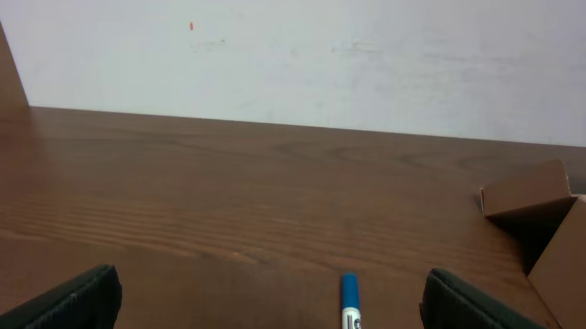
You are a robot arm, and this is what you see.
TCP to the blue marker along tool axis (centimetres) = 10.9
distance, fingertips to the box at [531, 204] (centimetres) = 34.2
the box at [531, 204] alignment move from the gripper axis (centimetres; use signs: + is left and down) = (-26.0, 9.8)
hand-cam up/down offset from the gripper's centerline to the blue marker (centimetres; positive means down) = 14.8
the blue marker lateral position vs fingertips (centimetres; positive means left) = -6.7
